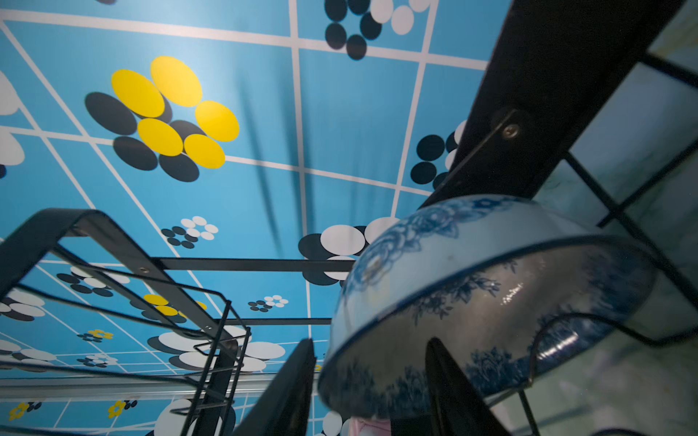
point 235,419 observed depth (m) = 0.062
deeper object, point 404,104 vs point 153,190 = point 153,190
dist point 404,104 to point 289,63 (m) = 0.090
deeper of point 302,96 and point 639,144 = point 302,96
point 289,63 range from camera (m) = 0.174
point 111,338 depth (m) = 0.475
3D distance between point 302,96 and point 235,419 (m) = 0.185
